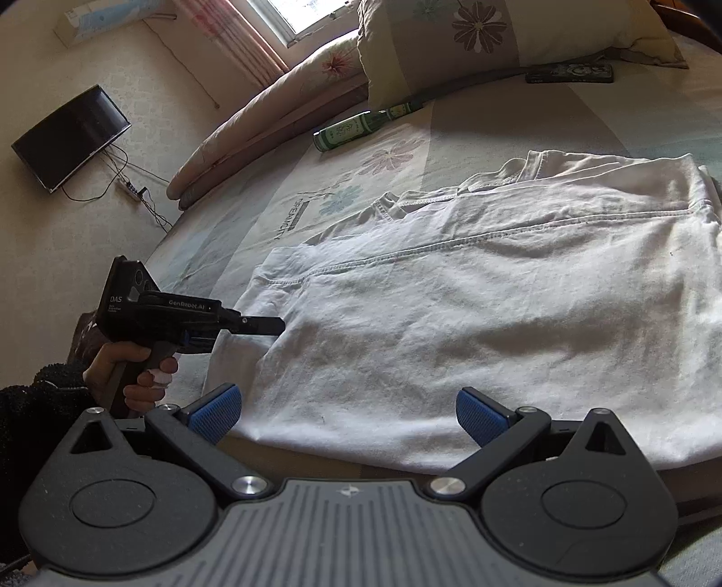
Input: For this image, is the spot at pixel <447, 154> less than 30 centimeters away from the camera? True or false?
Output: false
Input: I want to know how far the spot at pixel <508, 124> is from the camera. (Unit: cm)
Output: 35.9 centimeters
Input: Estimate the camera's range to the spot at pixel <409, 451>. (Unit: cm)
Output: 18.5 centimeters
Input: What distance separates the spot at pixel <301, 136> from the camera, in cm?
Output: 95.2 centimeters
